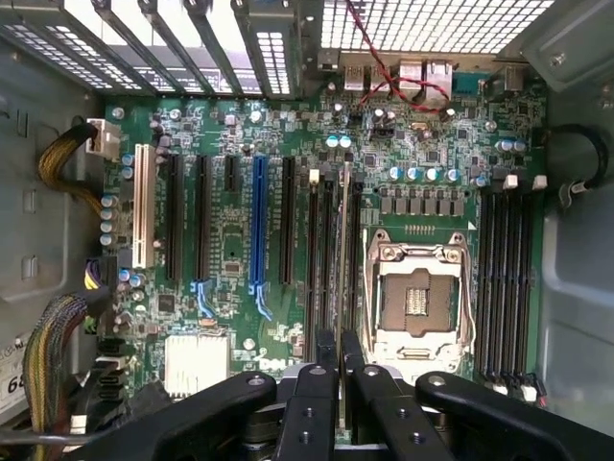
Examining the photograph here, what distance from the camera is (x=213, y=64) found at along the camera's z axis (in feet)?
0.72

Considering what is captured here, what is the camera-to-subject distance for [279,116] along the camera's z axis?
27.2cm

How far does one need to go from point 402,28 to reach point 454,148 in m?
0.10

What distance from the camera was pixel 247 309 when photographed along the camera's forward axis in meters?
0.27

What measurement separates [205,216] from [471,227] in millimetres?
191

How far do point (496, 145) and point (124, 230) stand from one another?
27.6cm

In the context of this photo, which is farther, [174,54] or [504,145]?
[504,145]

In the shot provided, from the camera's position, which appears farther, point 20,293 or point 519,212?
point 519,212

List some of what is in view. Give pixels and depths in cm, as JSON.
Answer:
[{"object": "processor socket", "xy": [419, 299], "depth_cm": 27.2}, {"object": "shared motherboard", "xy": [231, 221], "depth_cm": 27.4}]

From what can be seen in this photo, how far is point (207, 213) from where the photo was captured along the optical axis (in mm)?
268

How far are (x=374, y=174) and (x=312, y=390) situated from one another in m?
0.20

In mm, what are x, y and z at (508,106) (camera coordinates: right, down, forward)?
(147, -94, 272)

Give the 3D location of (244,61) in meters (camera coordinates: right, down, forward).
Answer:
(-0.035, -0.098, 0.214)

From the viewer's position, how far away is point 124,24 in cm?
17.5

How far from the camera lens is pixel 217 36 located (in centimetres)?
18.6

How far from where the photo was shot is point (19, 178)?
203mm

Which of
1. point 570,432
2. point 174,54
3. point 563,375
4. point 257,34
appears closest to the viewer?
point 570,432

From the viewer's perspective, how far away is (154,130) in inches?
10.48
